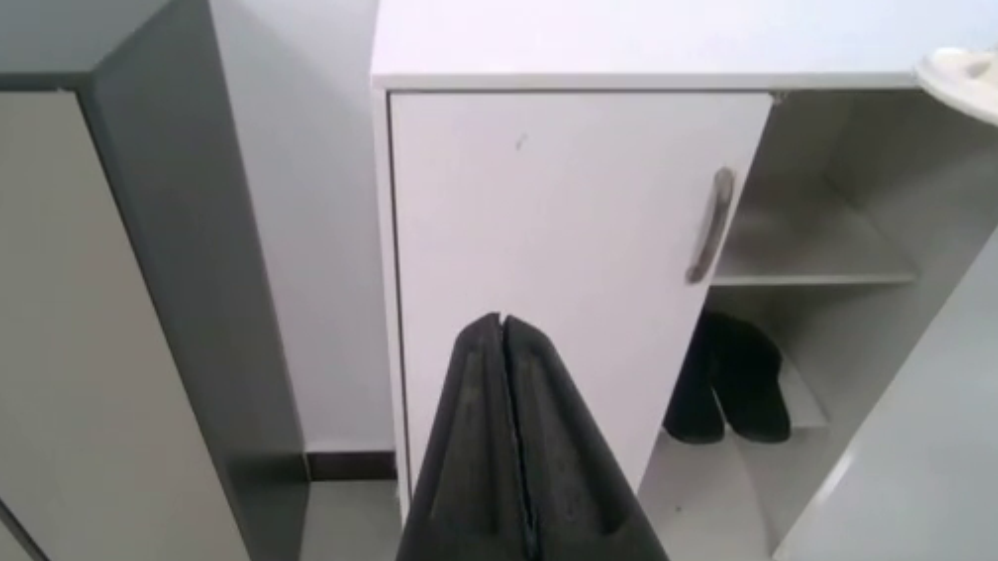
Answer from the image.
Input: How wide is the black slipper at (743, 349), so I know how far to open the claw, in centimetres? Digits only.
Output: 8.3
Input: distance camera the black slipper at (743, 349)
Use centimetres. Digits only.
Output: 80.7
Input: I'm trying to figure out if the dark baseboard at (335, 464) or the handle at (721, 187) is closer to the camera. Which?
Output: handle
